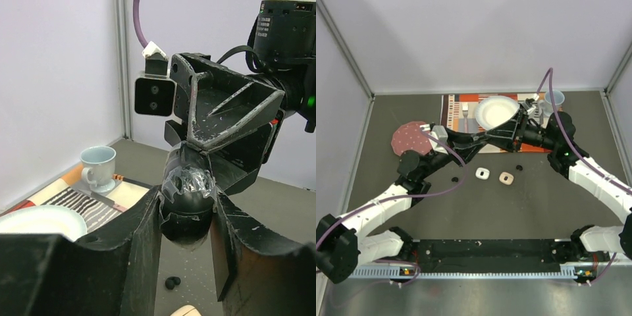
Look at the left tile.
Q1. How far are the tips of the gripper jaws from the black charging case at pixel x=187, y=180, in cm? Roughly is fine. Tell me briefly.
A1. The black charging case at pixel x=187, y=180 sits 4 centimeters from the gripper's fingertips.

